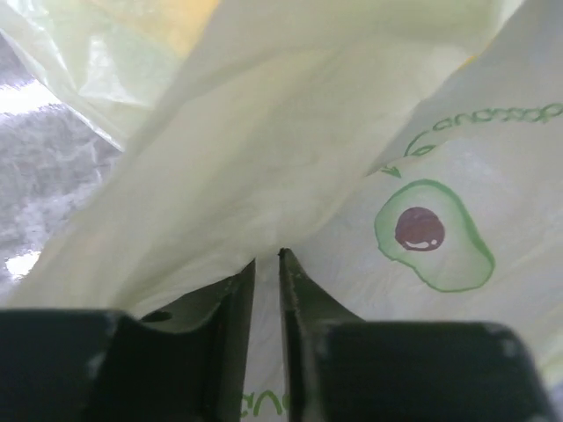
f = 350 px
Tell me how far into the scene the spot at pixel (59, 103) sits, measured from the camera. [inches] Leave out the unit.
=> 5.8
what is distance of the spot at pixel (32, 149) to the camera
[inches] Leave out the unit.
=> 5.8
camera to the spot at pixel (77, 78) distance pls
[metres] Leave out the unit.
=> 0.145
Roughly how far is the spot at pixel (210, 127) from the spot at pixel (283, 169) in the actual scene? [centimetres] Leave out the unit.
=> 4.0
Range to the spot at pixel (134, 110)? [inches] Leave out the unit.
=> 6.0
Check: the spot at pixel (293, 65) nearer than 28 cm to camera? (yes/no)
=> Yes
